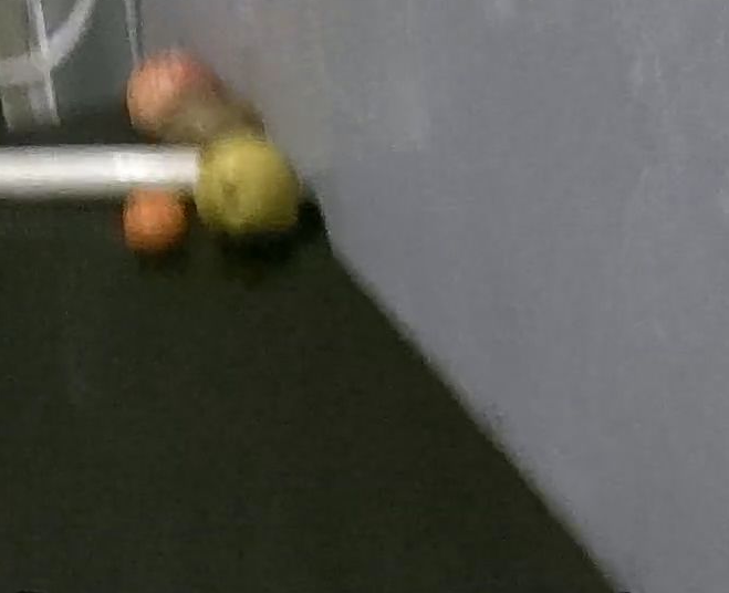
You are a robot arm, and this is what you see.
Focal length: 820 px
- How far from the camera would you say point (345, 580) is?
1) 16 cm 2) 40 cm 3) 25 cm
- 3
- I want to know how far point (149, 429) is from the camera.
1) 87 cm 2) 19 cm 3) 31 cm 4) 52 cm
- 3
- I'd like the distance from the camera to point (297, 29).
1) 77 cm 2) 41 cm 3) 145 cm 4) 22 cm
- 2
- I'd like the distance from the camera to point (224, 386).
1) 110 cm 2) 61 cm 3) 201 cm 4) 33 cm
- 4
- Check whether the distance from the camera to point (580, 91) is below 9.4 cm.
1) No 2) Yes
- 1
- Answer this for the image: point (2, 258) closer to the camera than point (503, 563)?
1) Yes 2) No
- 2
